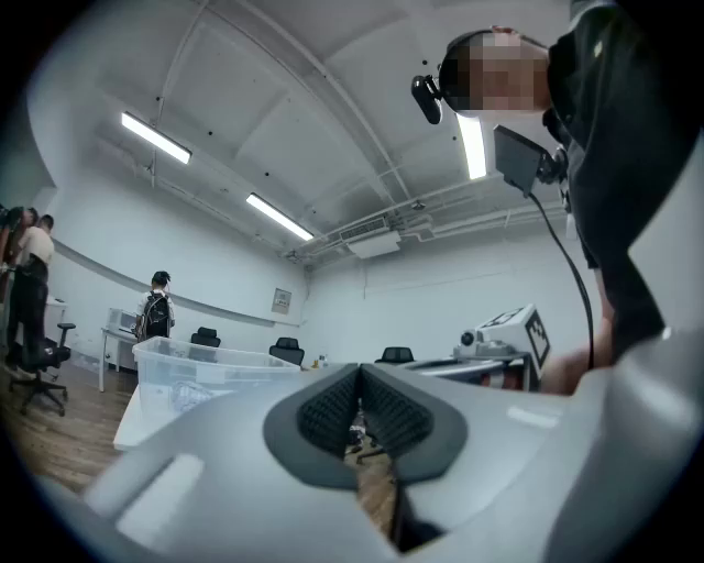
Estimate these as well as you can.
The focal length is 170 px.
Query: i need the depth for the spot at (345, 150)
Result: 1789 millimetres.
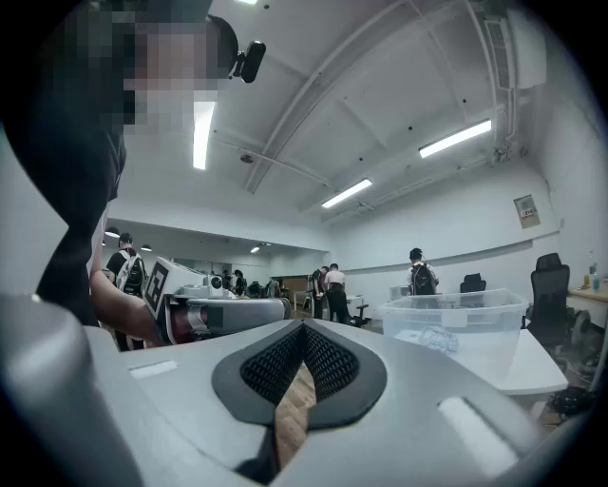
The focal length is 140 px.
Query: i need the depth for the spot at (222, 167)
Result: 2645 millimetres.
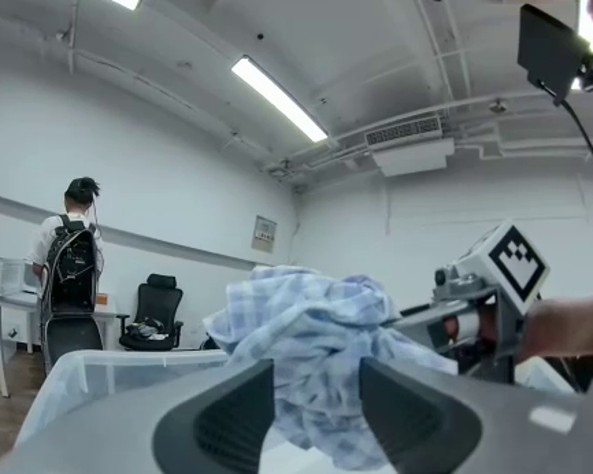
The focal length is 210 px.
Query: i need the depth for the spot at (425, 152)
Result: 2091 millimetres.
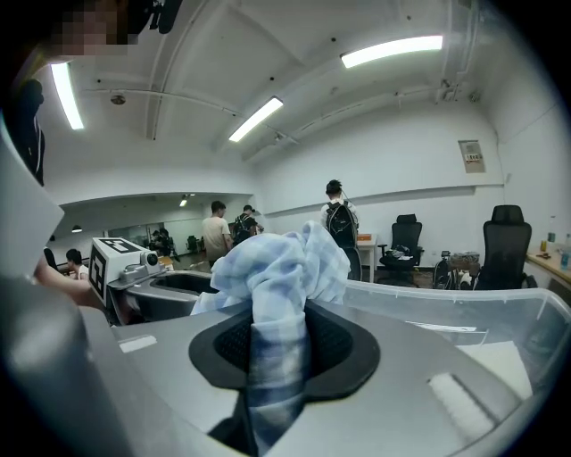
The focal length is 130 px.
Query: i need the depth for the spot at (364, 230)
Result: 2404 millimetres.
